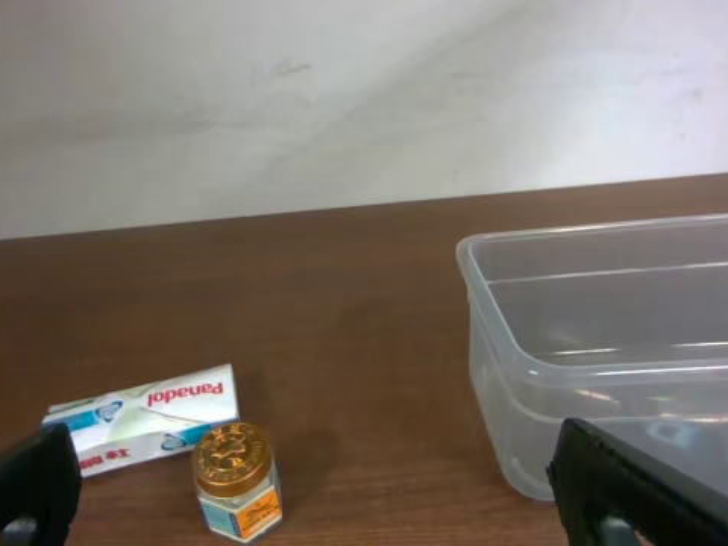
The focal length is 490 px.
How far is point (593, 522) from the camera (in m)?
0.08
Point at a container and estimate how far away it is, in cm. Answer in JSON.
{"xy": [637, 316], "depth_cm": 32.4}
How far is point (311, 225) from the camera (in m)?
0.59
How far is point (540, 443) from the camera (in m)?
0.23
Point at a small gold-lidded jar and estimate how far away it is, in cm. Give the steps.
Pixel: (232, 461)
Edge pixels: (197, 492), (275, 474)
Apparent size = sqrt((275 - 197)**2 + (492 - 474)**2) = 80 px
Real size ~ 3.9 cm
Distance = focal length * real size / apparent size = 490 * 3.9 / 80 = 23.9 cm
